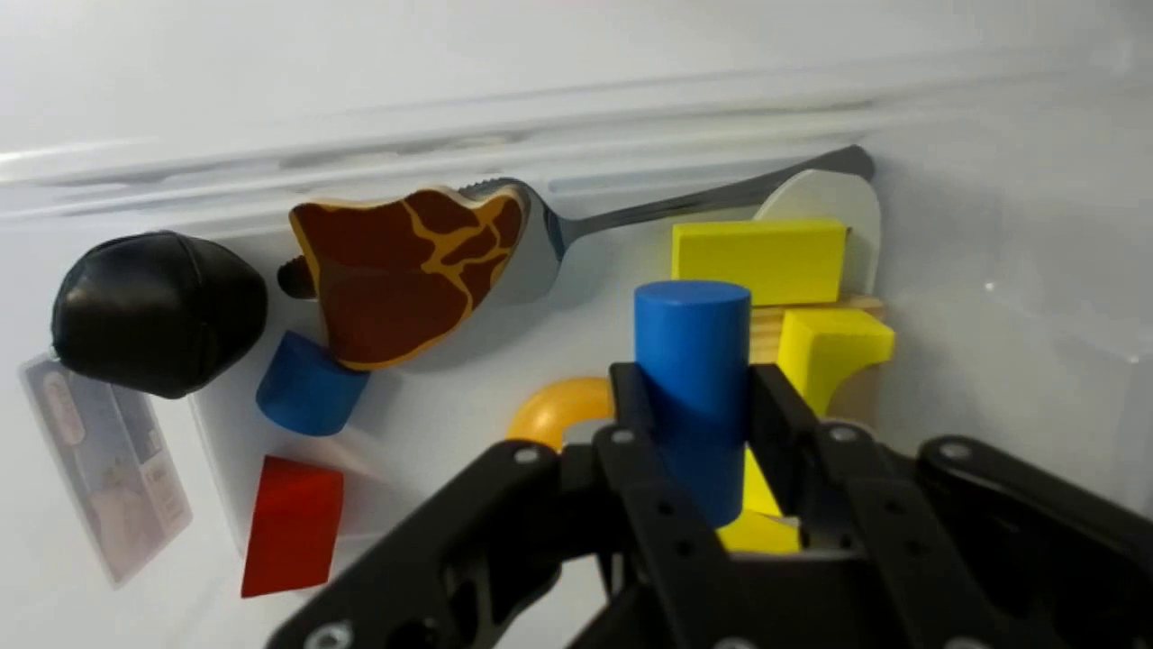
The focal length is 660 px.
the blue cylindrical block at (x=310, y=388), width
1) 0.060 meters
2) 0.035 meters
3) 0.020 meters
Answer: 2) 0.035 meters
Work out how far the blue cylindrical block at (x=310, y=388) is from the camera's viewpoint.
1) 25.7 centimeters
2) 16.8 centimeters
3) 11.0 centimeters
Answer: 1) 25.7 centimeters
